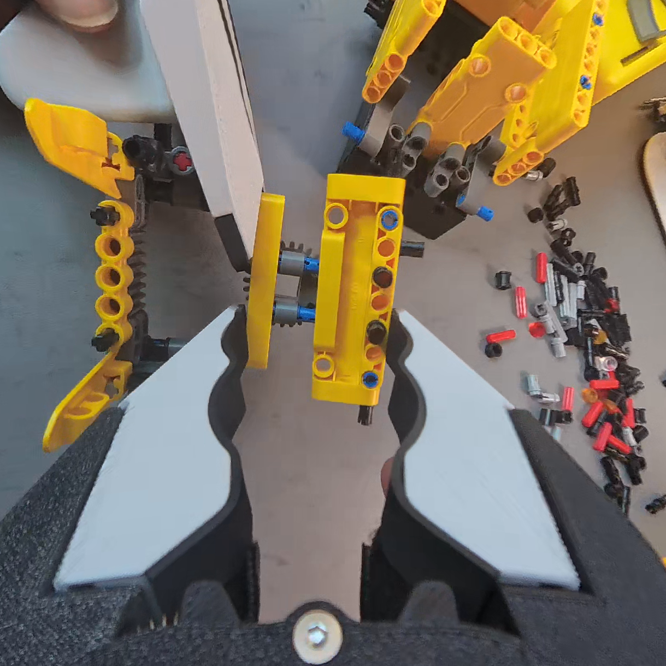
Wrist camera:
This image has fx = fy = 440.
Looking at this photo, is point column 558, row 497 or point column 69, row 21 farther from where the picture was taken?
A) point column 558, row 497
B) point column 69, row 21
B) point column 69, row 21
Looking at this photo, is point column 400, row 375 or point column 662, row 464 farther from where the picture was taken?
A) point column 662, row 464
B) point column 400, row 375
A) point column 662, row 464
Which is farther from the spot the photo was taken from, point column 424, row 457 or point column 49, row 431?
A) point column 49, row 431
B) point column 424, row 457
A) point column 49, row 431
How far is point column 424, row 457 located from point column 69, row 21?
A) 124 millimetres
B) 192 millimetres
A) 124 millimetres
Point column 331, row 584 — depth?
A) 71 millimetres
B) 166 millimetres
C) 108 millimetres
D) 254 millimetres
B) 166 millimetres
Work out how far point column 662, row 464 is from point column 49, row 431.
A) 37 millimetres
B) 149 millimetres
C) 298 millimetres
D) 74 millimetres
C) 298 millimetres
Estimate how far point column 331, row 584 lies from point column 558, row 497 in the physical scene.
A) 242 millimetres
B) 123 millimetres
B) 123 millimetres
